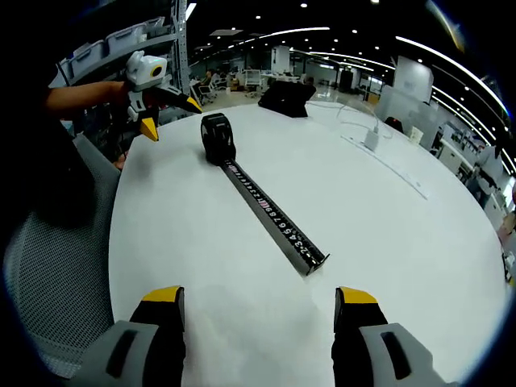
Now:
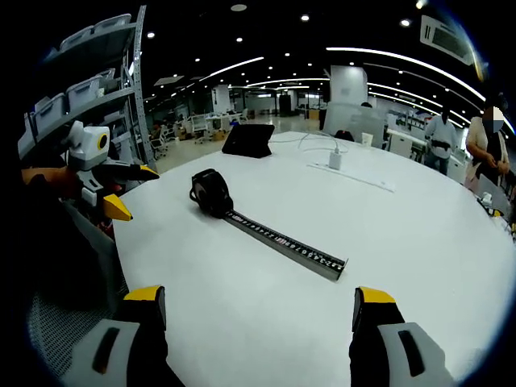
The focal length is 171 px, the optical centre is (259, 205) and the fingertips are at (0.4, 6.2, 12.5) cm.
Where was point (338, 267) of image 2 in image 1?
[313, 261]
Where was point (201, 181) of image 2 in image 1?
[206, 124]
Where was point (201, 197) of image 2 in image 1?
[206, 141]
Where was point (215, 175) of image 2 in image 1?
[221, 120]
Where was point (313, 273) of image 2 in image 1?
[284, 257]
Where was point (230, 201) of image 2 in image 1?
[233, 149]
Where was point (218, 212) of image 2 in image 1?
[216, 158]
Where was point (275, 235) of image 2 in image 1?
[261, 196]
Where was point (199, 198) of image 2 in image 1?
[205, 141]
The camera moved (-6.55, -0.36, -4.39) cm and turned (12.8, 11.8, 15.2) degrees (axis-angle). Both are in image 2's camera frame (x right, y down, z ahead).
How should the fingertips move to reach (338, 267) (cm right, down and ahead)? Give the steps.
Match in image 1: (313, 261)
Lens distortion: too large to triangulate
Depth ≈ 19.7 cm
Right of the camera ≈ 10.3 cm
Down from the camera ≈ 8.2 cm
From the fingertips = (right, down, depth) - fingertips = (10.3, 8.2, 19.7) - (0.4, 6.2, 12.5) = (9.9, 2.0, 7.2) cm
Between the fingers? no
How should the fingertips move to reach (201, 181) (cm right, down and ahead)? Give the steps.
Match in image 1: (206, 124)
Lens distortion: too large to triangulate
Depth ≈ 30.9 cm
Right of the camera ≈ -10.9 cm
Down from the camera ≈ -4.5 cm
From the fingertips = (right, down, depth) - fingertips = (-10.9, -4.5, 30.9) - (0.4, 6.2, 12.5) = (-11.3, -10.7, 18.4) cm
Between the fingers? no
